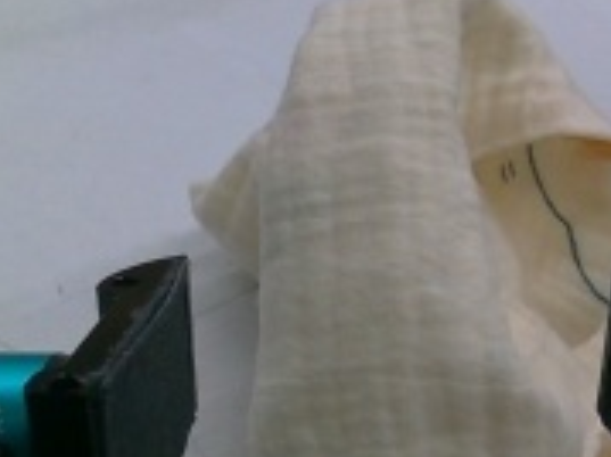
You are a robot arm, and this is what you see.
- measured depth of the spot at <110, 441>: 7 cm
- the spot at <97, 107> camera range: 28 cm
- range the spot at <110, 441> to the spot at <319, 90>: 9 cm
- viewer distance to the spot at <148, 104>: 28 cm
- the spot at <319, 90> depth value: 15 cm
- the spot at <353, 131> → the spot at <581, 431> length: 7 cm
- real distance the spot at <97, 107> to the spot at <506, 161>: 16 cm
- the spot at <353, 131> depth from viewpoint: 14 cm
